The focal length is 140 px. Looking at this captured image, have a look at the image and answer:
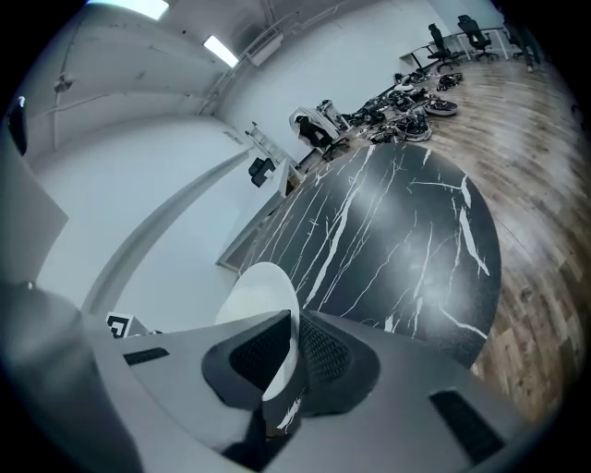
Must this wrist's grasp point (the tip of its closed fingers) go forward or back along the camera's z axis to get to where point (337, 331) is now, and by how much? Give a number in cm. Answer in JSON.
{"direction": "back", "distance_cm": 3.5}

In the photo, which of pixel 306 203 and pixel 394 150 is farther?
pixel 306 203

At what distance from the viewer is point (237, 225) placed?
1.268 meters

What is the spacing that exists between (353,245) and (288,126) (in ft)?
14.048

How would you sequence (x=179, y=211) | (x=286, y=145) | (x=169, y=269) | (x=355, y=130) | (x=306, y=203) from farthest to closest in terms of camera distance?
(x=286, y=145) → (x=355, y=130) → (x=179, y=211) → (x=169, y=269) → (x=306, y=203)

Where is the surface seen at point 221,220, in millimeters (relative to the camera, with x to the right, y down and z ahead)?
(-921, -229, 1567)

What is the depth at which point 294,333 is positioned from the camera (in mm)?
100

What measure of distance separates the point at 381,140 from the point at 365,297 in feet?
6.489

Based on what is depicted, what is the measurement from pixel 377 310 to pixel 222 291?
4.297ft

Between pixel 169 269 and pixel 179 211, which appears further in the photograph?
pixel 179 211

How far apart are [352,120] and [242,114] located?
114.46 inches

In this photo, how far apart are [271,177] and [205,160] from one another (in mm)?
1395

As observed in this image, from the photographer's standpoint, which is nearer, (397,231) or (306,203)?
(397,231)

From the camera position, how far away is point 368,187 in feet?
0.899

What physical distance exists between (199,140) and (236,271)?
7.751 ft

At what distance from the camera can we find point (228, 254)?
116.1cm

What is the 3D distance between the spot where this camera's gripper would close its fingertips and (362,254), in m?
0.155

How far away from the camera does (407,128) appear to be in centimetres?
108.1

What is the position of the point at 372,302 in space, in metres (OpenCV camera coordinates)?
(0.099, 0.083, 0.160)

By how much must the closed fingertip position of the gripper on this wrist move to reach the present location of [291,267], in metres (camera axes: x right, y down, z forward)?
(-0.007, 0.016, 0.227)

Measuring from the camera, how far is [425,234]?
0.148 metres

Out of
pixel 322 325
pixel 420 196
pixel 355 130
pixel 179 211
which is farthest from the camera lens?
pixel 355 130

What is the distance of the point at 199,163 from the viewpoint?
1561 mm

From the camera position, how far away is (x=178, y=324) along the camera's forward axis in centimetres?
72.5

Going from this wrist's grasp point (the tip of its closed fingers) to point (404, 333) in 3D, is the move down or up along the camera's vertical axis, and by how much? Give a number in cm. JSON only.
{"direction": "down", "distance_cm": 5.0}

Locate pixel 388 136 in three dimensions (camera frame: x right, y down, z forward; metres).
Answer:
(1.095, -1.234, 1.267)

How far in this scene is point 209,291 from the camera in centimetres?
104.5
